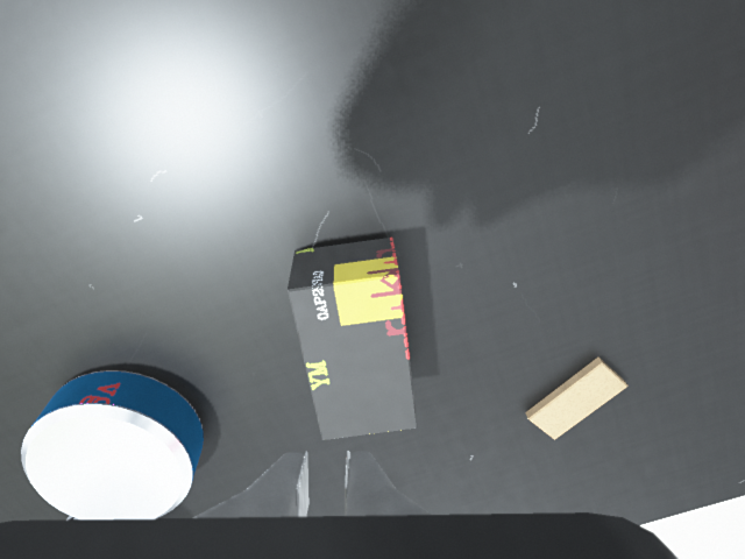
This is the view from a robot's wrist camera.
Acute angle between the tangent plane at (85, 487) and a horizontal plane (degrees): 0°
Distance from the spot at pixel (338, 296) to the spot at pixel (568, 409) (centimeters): 16.3 cm
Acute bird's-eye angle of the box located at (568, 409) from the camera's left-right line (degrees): 47°
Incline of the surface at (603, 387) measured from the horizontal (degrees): 0°
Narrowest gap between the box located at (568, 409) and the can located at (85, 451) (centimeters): 18.4 cm
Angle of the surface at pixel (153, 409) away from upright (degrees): 0°
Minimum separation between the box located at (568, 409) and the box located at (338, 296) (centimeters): 7.3 cm
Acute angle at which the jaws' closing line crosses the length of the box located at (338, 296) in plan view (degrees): 83°
